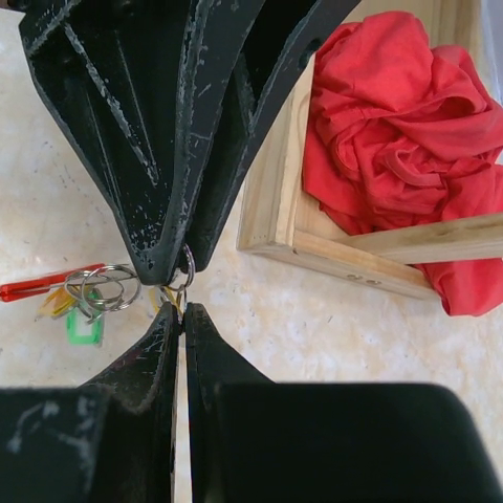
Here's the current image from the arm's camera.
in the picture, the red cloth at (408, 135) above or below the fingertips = above
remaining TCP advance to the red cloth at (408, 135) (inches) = 8.2
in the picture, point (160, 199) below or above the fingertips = above
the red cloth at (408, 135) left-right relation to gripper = right
